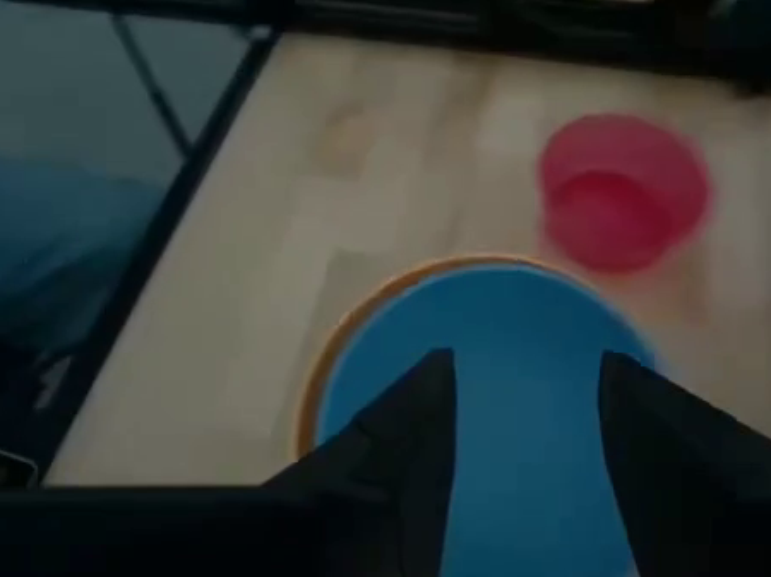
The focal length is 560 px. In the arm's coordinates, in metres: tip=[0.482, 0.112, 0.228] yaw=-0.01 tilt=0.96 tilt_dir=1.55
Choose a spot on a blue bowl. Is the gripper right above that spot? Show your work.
Blue bowl: at (497, 380)
Going straight down, the gripper lands at: (480, 552)
Error right in the image ≈ 0.007 m
Error up in the image ≈ 0.072 m
Image right, in the arm's axes = (cos(yaw), sin(yaw)) = (cos(-0.01), sin(-0.01)) = (1.000, -0.010)
Image up, in the arm's axes = (-sin(yaw), cos(yaw)) = (0.010, 1.000)
Move = error right × image right + error up × image up = 0.007 × (1.000, -0.010) + 0.072 × (0.010, 1.000) = (0.008, 0.072) m
Goal = tip + move = (0.482, 0.112) + (0.008, 0.072) = (0.490, 0.184) m
Distance to move = √(0.008² + 0.072²) = 0.072 m
Lined up (within 0.02 m)? 0.072 ≥ 0.02, so no
